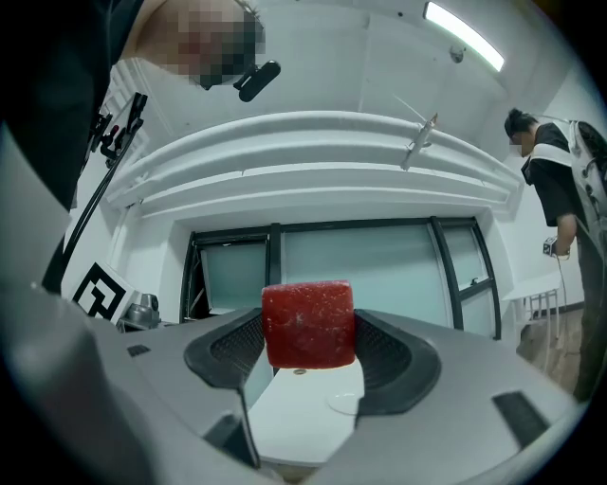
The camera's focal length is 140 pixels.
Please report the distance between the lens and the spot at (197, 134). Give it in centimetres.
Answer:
63.0 cm
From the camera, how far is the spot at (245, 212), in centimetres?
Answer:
105.6 cm
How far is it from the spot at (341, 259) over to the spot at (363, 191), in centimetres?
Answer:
59.4 cm
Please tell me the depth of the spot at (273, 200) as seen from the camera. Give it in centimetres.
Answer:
106.1 cm
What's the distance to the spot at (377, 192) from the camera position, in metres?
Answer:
1.066 m
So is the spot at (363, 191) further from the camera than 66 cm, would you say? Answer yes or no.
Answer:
yes
